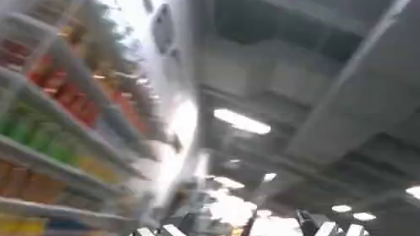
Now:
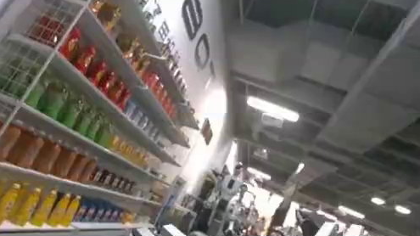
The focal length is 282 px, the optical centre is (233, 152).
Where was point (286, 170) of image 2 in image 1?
[255, 179]
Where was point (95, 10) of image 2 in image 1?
[64, 34]
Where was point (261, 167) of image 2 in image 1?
[231, 177]
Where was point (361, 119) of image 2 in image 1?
[325, 133]
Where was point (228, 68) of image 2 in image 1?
[199, 81]
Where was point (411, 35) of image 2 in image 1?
[367, 61]
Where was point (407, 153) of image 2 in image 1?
[367, 165]
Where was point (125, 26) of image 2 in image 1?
[94, 47]
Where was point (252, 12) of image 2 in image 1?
[223, 28]
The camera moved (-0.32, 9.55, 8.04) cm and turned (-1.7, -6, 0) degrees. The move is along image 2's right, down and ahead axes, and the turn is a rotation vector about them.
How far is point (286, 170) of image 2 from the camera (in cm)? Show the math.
In image 1: (255, 179)
Lens distortion: small
Without the rotation = (255, 179) rotated by (1.7, 6, 0) degrees = (285, 171)
Parallax in x = 285 − 286 = -1 px, too small to triangulate
Depth by eye ≈ 928.9 cm
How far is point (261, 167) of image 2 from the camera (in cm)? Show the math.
In image 1: (231, 177)
Lens distortion: small
Without the rotation = (231, 177) rotated by (1.7, 6, 0) degrees = (261, 169)
Parallax in y = 169 − 167 = 2 px, too small to triangulate
Depth by eye ≈ 954.0 cm
